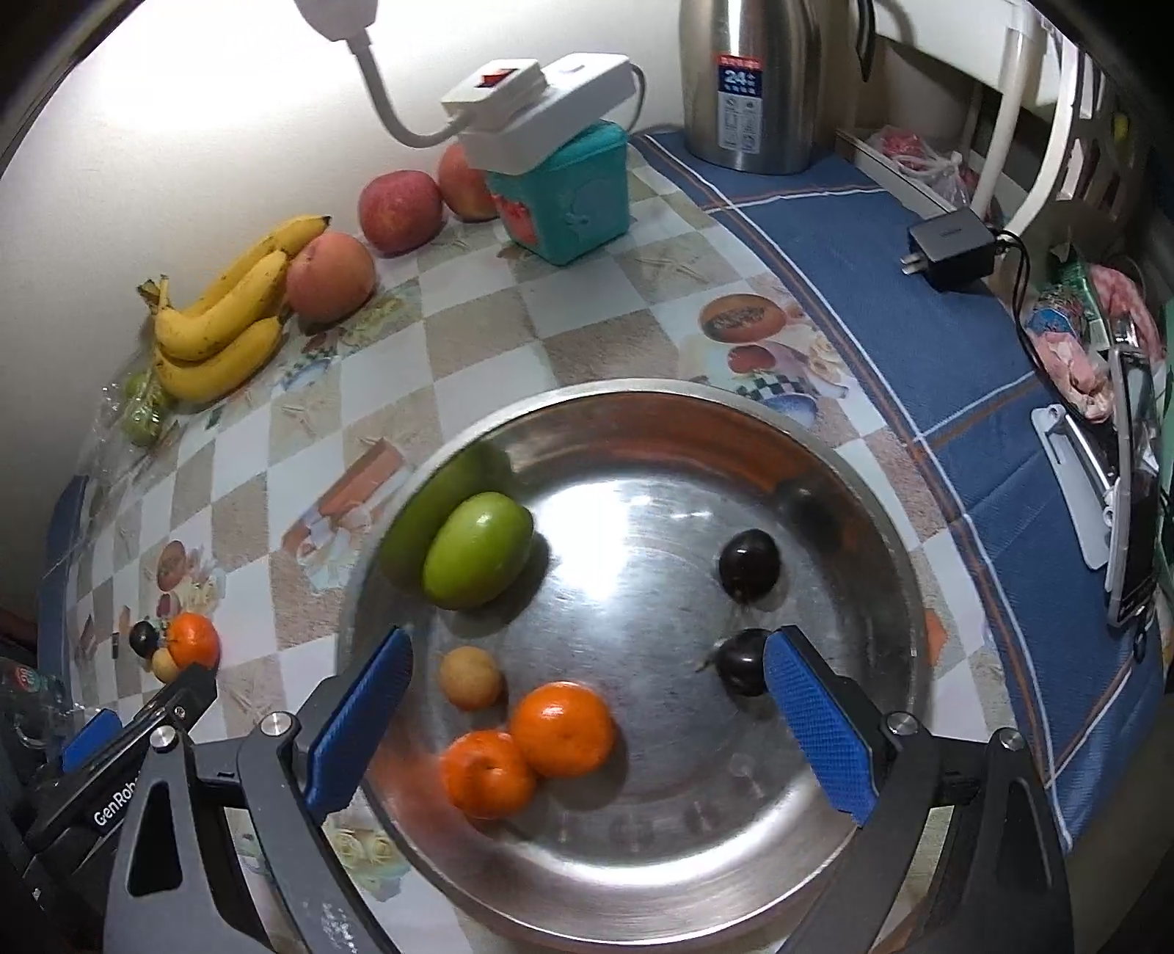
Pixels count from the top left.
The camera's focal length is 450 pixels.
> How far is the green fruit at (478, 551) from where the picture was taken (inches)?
6.7
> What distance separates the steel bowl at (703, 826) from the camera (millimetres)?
144
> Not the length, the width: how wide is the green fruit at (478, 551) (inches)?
1.4
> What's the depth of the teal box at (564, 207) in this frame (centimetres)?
22.8
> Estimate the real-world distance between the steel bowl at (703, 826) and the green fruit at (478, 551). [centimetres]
14.6
